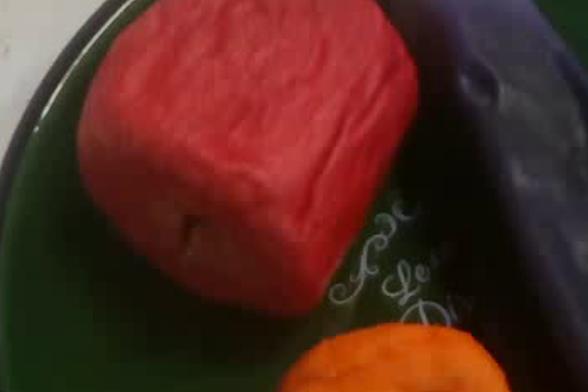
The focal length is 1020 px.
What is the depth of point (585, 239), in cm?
21.4
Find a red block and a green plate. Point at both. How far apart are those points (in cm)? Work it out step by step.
Red block: pixel (247, 115), depth: about 20.1 cm
Green plate: pixel (108, 367), depth: about 23.6 cm
Gap across the image: about 6.0 cm
Depth gap = 23.6 - 20.1 = 3.5 cm
Total distance = sqrt(gap across the image^2 + depth gap^2) = sqrt(6.0^2 + 3.5^2) = 6.9 cm
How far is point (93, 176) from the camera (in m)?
0.22
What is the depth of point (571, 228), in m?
0.21
